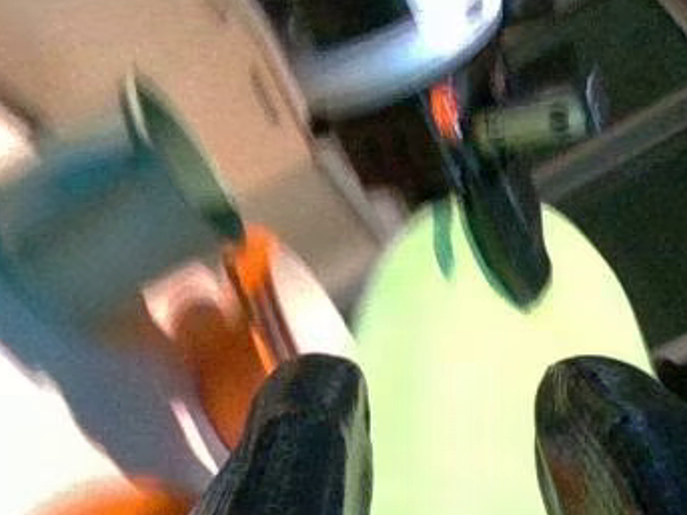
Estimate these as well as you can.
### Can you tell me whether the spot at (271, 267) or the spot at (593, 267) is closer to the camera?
The spot at (593, 267).

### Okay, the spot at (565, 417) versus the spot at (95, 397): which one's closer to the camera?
The spot at (565, 417) is nearer.

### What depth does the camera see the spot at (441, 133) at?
Close to 24cm.

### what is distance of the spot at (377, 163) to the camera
Roughly 26cm from the viewpoint.

